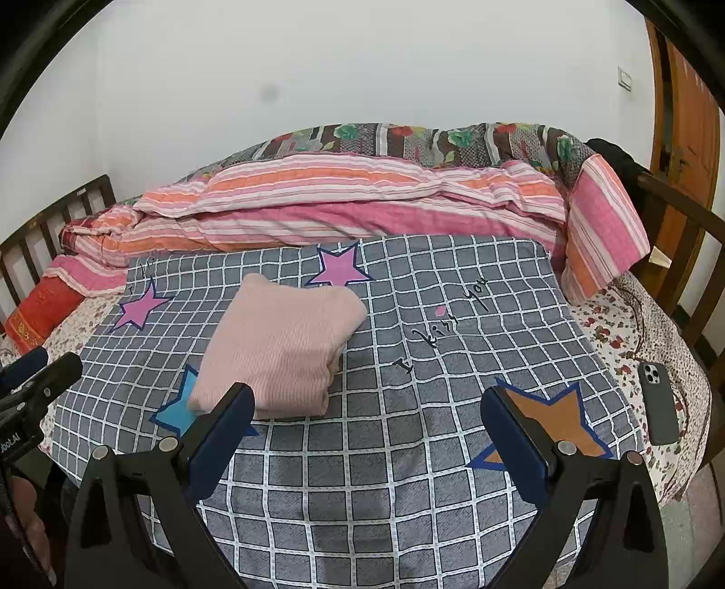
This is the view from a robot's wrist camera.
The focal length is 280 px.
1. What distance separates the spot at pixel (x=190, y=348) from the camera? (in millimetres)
Close to 387 mm.
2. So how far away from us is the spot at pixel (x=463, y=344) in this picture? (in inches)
The spot at pixel (x=463, y=344) sits about 14.7 in away.
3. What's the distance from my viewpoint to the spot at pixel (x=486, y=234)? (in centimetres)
Its depth is about 50.6 cm.
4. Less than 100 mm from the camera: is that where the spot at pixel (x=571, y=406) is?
No
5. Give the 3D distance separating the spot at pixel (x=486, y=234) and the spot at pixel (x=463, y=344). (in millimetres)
My estimate is 259 mm.
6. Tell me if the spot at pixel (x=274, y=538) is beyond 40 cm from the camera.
No
